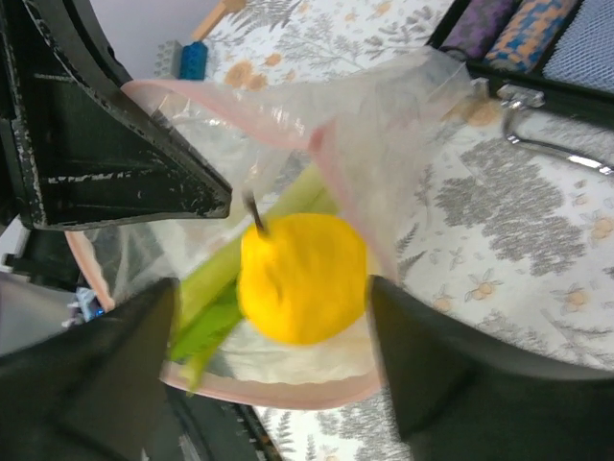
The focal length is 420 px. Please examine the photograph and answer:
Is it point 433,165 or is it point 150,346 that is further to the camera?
point 433,165

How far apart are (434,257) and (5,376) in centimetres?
35.1

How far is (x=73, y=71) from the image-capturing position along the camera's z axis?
0.447 feet

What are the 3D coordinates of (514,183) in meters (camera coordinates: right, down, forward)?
(0.175, -0.039, 0.365)

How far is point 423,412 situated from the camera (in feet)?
0.320

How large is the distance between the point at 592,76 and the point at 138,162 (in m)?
0.352

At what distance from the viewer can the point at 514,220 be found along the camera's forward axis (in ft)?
1.166

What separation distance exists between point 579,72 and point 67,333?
1.316 feet

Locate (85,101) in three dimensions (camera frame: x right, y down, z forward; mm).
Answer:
(-83, -49, 150)

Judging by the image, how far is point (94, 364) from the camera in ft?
0.260

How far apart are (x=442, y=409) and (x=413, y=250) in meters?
0.304

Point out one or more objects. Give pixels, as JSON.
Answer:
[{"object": "yellow lemon", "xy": [304, 279]}]

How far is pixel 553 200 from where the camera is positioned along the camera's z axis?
0.348 m

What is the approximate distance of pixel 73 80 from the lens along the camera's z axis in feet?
0.463

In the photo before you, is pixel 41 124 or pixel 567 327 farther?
pixel 567 327

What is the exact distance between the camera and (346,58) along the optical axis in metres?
0.489

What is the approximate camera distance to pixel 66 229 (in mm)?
168

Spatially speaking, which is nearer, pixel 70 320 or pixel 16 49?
pixel 16 49
